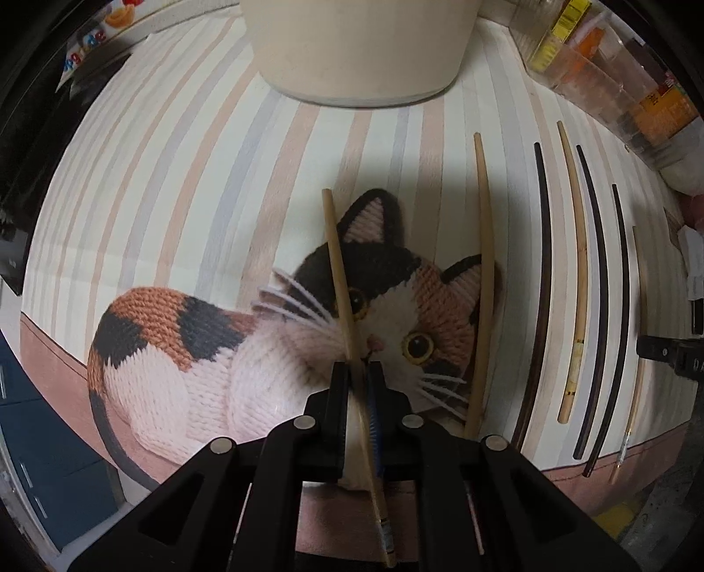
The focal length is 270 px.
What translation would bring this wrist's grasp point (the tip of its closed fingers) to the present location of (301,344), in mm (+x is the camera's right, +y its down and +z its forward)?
(-25, -12, 0)

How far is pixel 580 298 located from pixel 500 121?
139 mm

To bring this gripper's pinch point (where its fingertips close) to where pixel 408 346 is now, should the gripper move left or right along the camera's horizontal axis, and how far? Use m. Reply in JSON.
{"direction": "right", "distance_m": 0.028}

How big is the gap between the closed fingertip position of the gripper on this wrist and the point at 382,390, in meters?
0.037

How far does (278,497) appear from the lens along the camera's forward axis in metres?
0.047

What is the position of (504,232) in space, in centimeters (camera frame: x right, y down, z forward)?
(9.0, -3.9, 13.7)

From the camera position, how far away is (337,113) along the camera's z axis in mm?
145

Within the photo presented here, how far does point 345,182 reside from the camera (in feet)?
0.458

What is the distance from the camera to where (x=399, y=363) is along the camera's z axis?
0.129 m

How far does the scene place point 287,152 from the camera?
14.2cm

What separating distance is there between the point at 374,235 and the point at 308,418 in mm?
95

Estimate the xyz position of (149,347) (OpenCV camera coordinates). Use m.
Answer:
(-0.125, 0.030, 0.130)

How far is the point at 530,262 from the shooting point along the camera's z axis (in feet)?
0.442

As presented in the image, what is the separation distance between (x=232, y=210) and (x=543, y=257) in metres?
0.189

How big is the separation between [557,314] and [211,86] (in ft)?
1.023

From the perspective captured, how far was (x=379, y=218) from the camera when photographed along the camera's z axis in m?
0.137

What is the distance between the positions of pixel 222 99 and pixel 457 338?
23.5 cm

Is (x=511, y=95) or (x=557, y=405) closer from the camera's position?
(x=557, y=405)

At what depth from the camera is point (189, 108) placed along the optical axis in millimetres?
149

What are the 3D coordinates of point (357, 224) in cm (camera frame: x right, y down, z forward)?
(0.3, -3.9, 13.7)

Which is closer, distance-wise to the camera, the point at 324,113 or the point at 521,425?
the point at 521,425

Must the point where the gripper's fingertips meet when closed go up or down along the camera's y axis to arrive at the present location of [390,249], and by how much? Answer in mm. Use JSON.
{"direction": "up", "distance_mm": 60}

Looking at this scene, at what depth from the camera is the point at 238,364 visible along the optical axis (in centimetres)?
12.9

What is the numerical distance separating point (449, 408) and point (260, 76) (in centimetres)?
26.7
